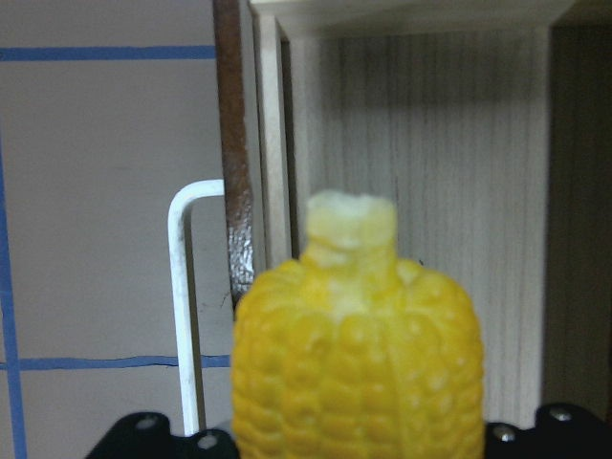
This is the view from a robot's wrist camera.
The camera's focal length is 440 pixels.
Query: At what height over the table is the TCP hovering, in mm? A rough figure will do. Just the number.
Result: 202
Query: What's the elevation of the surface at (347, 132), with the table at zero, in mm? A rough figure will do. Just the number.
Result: 117
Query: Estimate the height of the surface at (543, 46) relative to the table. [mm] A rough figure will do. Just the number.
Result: 123
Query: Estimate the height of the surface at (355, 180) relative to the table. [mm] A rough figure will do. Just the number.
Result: 116
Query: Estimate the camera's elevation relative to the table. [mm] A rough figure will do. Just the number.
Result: 355
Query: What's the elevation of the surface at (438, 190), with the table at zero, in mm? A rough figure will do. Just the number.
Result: 115
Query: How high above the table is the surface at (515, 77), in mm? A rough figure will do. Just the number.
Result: 120
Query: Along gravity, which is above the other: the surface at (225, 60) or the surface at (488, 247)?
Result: surface at (225, 60)
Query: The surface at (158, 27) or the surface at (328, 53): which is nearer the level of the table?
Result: surface at (158, 27)
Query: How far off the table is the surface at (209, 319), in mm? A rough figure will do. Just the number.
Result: 0
